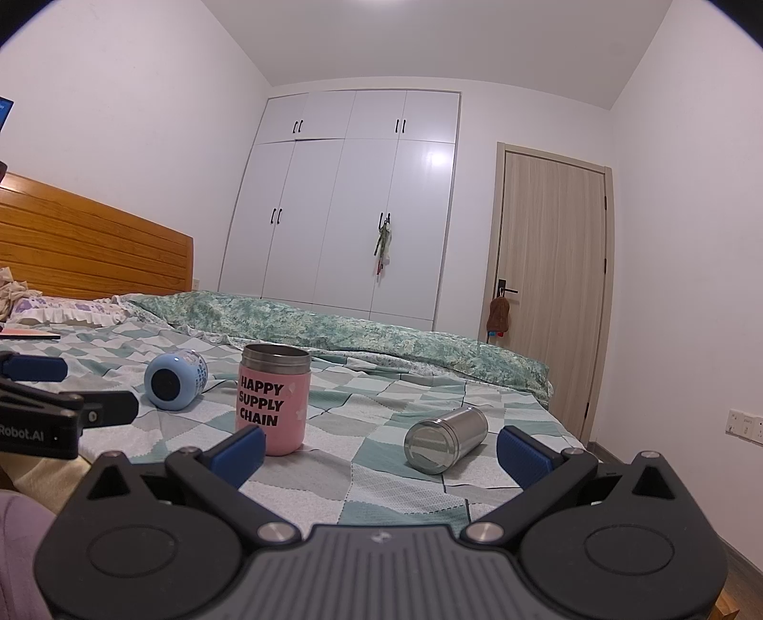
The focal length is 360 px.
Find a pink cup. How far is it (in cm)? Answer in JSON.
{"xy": [273, 398], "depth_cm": 34.8}
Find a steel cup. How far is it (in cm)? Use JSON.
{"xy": [445, 439], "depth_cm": 37.4}
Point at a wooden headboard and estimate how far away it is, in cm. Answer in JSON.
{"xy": [90, 248], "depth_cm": 134.3}
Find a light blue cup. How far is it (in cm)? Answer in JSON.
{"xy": [174, 378], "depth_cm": 42.2}
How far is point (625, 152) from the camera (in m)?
1.907
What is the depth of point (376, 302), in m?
2.435
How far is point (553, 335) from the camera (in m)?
2.220
